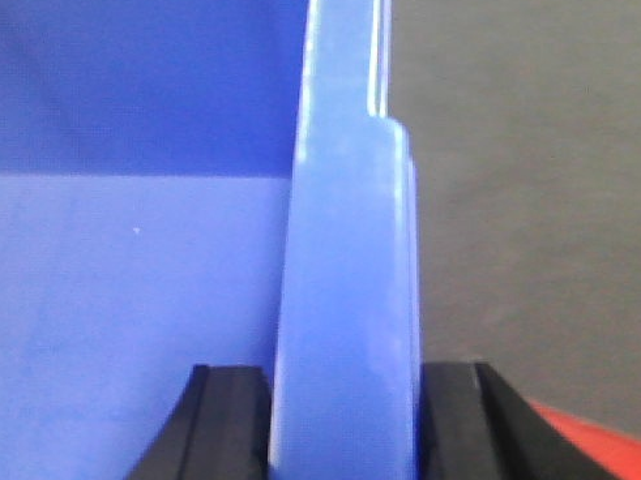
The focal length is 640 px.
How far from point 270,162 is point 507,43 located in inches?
15.70

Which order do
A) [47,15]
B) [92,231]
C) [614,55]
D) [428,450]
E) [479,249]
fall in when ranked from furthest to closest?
[614,55] > [479,249] > [92,231] > [47,15] > [428,450]

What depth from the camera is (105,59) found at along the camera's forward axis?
25.8 centimetres

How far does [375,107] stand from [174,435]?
0.225 feet

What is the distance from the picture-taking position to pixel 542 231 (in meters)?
0.483

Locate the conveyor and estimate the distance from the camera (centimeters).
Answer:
(567, 198), 50.6 centimeters

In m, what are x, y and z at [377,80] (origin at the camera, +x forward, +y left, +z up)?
(0.129, -0.011, 0.032)

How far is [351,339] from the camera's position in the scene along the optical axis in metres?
0.100

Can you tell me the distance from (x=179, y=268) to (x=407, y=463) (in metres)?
0.224

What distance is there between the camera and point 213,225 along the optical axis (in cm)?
31.5

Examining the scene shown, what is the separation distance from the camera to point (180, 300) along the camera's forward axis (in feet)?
0.965

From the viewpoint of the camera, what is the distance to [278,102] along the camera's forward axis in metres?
0.279

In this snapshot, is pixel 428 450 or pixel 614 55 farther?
pixel 614 55

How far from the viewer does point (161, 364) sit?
0.282 meters

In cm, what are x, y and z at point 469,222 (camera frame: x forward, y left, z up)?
(48.0, -11.0, 1.3)

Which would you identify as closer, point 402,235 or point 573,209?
point 402,235

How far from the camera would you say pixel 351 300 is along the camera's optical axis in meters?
0.104

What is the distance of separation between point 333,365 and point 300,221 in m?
0.027
